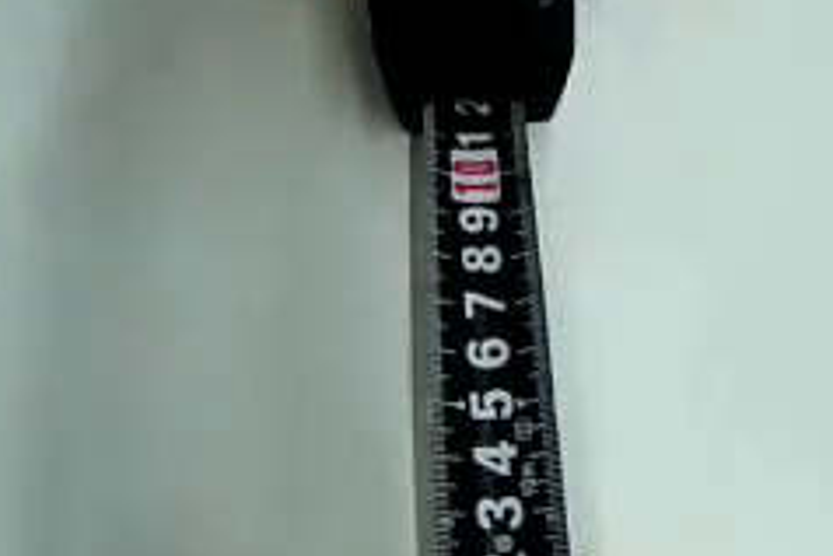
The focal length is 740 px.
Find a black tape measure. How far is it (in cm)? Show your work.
Position in the image: (491, 410)
Edges: (426, 401), (551, 392)
Apparent size = sqrt((551 - 426)^2 + (401 - 392)^2) = 125 px
Real size: about 2.3 cm
Distance from the camera = focal length * real size / apparent size = 740 * 2.3 / 125 = 13.6 cm
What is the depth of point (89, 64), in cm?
18.5
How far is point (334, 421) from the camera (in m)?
0.144
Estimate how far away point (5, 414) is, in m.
0.141
